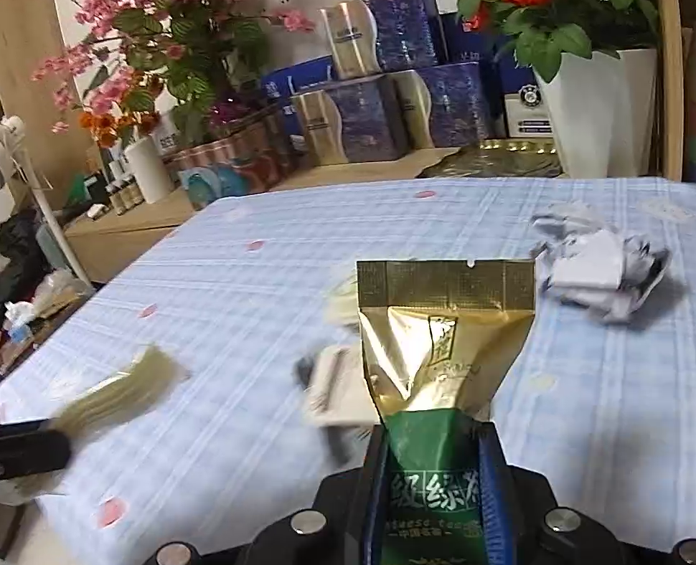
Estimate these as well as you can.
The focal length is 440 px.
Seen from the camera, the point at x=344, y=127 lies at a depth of 0.833 m.
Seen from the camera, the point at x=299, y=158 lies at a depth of 1.008 m.
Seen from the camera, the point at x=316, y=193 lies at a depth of 0.669 m.
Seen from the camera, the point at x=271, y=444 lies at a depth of 0.273 m.
